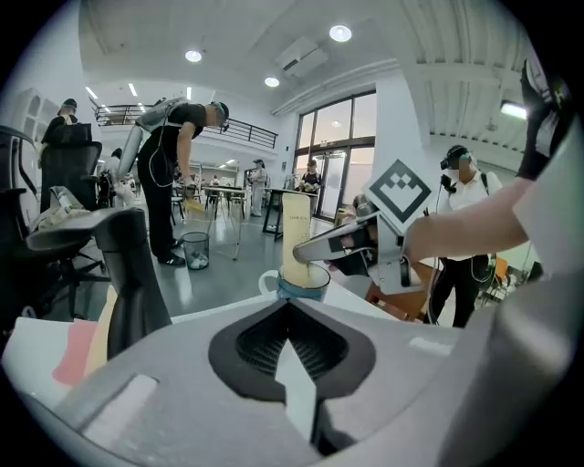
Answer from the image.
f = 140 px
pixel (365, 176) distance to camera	11.5ft
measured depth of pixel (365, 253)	0.6ft
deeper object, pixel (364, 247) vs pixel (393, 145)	pixel (393, 145)
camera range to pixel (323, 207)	15.5ft
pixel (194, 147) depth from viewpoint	13.5ft
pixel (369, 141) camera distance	10.4ft
